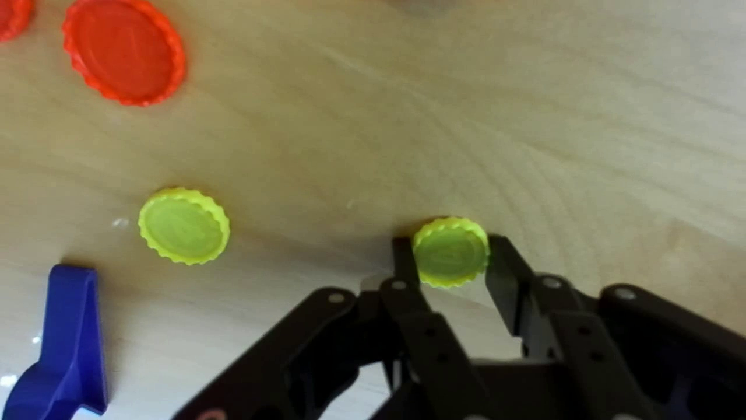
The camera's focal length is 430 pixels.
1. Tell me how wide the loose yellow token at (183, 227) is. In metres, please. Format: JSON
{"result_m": 0.033}
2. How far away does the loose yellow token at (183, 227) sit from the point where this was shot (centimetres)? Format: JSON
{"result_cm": 15.9}
